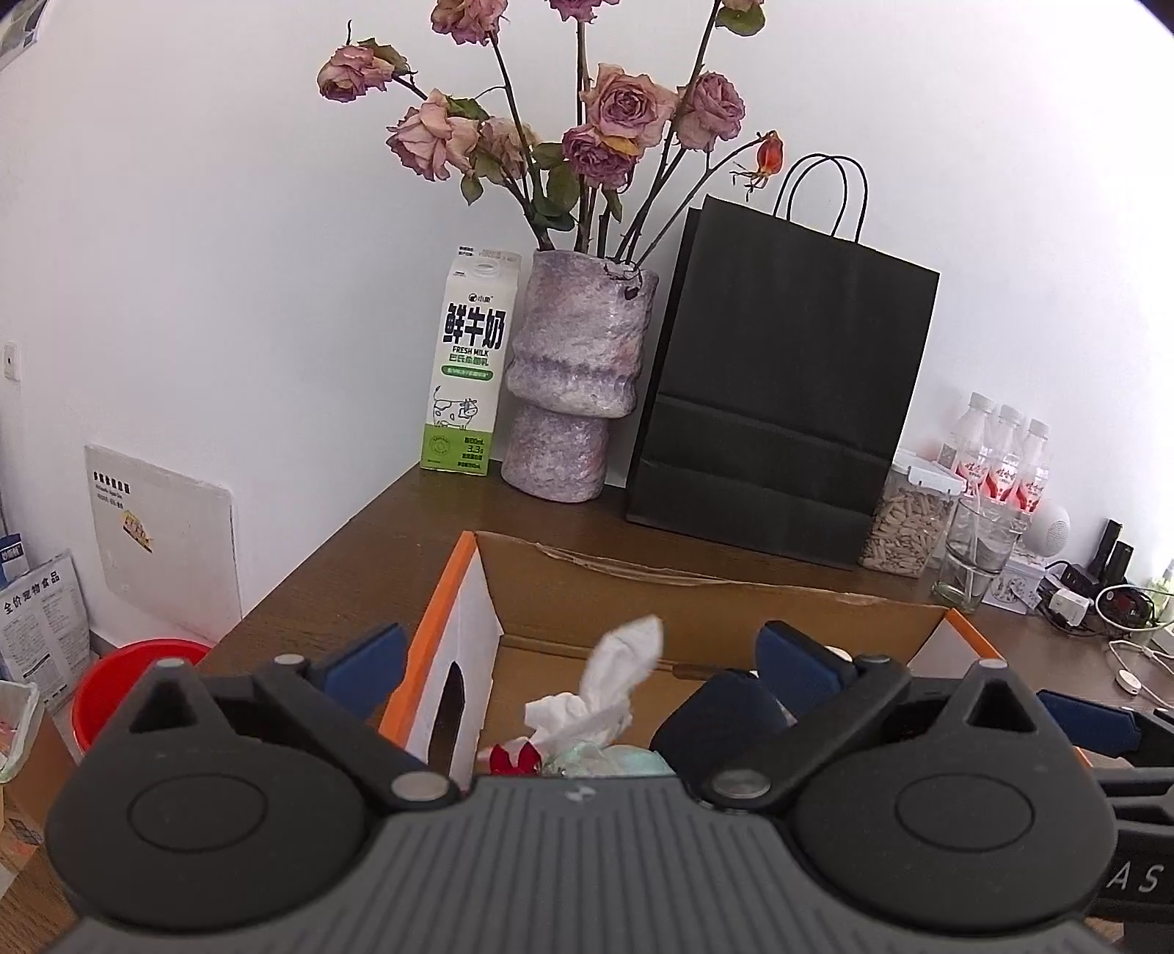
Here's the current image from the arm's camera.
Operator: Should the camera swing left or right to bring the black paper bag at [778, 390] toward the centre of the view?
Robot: right
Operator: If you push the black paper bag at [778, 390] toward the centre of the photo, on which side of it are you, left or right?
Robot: right
